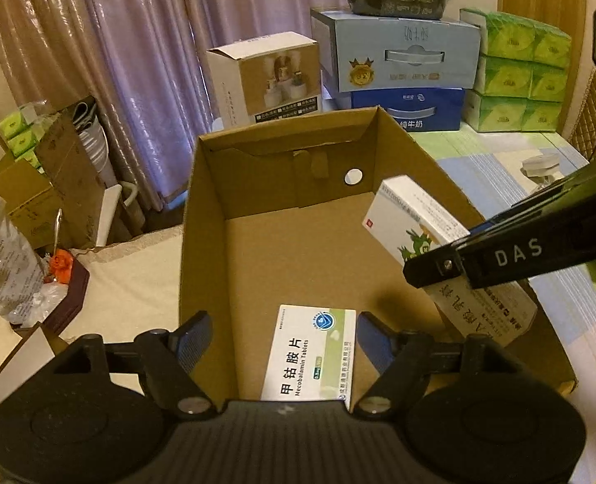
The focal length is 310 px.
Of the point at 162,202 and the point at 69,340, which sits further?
the point at 162,202

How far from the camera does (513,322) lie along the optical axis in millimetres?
130

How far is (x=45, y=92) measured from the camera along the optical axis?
1025 mm

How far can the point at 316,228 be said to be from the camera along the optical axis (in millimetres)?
378

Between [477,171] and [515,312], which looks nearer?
[515,312]

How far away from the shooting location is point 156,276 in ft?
2.278

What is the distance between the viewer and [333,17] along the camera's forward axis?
37.9 centimetres

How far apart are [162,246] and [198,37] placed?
3.131 ft

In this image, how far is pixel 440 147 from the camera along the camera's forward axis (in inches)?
19.18

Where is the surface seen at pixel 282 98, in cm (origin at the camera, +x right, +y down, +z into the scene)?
(-2.1, -21.0, 41.7)

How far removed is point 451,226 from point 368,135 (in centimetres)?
21.0

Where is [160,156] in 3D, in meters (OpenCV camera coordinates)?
(-0.715, -0.447, 1.458)

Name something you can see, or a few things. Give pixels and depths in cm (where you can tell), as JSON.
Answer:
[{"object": "silver bag", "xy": [1, 267]}, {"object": "open cardboard box", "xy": [204, 225]}, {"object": "humidifier carton", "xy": [265, 79], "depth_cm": 38.2}, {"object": "long white medicine box", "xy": [424, 230], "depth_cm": 16.9}]

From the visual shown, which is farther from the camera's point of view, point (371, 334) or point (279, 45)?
point (279, 45)

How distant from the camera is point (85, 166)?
96.4cm

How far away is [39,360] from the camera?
1.583 ft

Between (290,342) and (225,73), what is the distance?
371 millimetres

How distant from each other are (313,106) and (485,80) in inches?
13.09
